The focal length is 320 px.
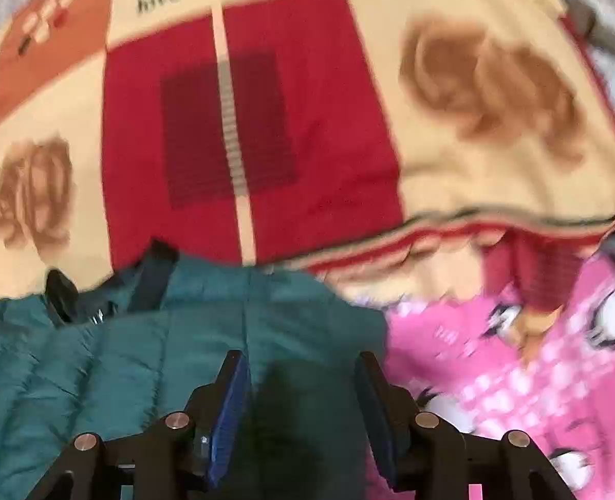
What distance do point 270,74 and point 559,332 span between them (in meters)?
0.336

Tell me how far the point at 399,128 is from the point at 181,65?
0.702 feet

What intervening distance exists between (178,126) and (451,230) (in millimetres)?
256

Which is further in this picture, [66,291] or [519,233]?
[66,291]

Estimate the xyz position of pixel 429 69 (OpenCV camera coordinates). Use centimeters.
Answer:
(11.2, -16.7, 24.3)

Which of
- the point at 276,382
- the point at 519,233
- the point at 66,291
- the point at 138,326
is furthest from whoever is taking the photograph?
the point at 66,291

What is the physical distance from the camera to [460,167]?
0.806 feet

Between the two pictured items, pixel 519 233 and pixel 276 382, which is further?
pixel 519 233

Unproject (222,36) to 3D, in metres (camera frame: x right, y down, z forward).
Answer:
(-0.080, -0.212, 0.253)

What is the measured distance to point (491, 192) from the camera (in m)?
0.234

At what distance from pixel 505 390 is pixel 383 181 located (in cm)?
20.2

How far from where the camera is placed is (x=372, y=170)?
25.3 cm

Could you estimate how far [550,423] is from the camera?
0.541 ft

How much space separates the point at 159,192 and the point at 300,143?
0.434 ft

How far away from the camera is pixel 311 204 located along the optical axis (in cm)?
26.0

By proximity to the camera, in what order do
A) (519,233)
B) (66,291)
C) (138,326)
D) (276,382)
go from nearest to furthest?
1. (276,382)
2. (138,326)
3. (519,233)
4. (66,291)

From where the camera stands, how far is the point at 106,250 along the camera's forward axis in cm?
26.8

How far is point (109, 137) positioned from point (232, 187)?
0.148 m

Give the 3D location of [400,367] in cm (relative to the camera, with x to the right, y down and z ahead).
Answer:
(7.6, 9.3, 23.5)

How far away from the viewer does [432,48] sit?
0.240 m

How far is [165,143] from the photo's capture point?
0.260 metres

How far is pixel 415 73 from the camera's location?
245 mm

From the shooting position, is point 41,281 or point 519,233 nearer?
point 519,233
